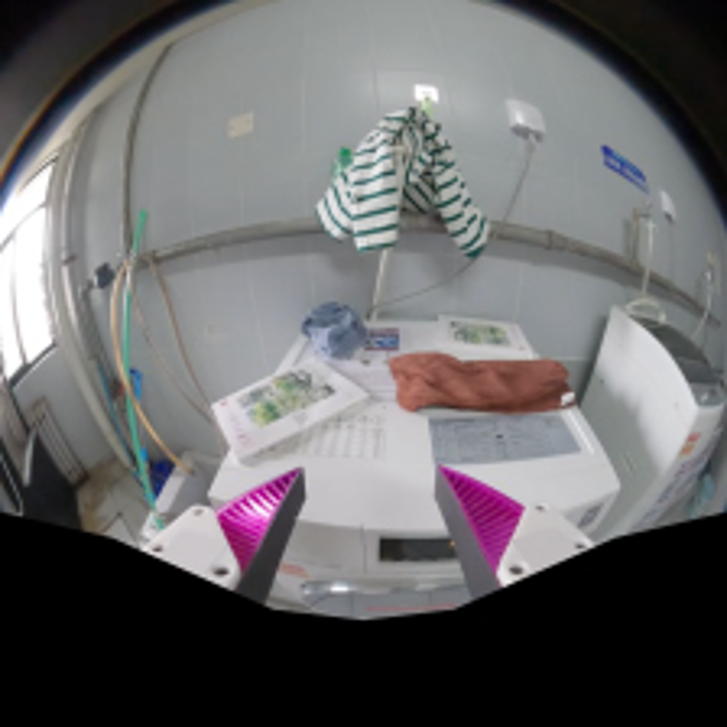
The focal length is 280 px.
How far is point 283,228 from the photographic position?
641mm

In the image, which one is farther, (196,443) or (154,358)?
(196,443)

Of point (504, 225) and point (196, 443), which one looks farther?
point (196, 443)

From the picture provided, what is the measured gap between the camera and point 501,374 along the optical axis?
497 mm

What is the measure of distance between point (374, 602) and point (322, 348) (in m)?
0.53

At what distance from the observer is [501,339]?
651 mm

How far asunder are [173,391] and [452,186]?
1.29 m

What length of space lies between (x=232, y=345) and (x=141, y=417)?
44.9cm

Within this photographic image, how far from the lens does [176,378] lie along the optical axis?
102.6cm

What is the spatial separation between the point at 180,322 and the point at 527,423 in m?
1.11

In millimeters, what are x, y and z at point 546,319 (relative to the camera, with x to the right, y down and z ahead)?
(574, -135, 752)

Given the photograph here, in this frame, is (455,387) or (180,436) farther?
(180,436)

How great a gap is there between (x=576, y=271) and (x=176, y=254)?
4.124 ft

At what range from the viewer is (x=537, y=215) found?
605 millimetres

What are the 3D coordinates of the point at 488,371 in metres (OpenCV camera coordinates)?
(0.235, 0.017, 0.502)

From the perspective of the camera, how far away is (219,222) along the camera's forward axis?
0.71m

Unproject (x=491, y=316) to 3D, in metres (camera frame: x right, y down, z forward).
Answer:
(0.378, -0.137, 0.775)

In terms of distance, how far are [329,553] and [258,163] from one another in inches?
36.14

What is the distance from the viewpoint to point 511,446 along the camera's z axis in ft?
1.19

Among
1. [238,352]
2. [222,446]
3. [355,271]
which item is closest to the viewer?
[355,271]

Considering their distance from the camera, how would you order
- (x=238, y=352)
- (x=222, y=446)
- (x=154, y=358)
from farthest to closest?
(x=222, y=446) > (x=154, y=358) > (x=238, y=352)

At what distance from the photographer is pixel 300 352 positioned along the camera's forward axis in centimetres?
64.1

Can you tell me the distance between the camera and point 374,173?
17.72 inches
